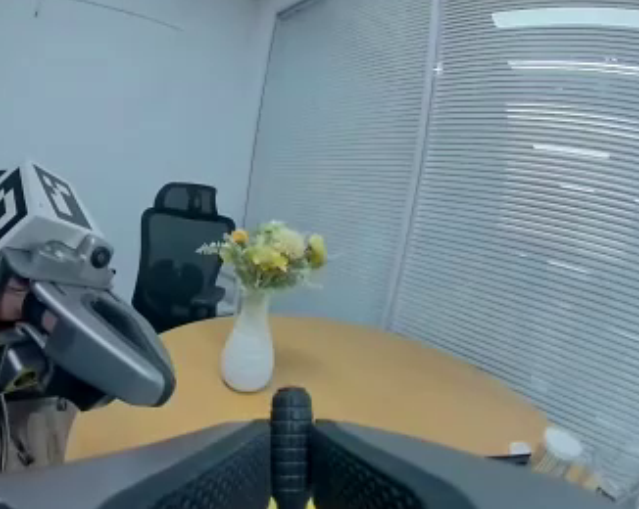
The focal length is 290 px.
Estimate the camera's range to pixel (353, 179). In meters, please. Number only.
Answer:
1.290
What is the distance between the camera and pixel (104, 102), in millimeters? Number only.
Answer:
1317
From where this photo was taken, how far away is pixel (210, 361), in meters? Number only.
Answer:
0.604
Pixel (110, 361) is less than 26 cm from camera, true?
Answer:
Yes
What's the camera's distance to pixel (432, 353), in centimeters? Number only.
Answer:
88.1
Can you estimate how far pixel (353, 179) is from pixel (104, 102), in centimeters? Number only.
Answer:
142.0
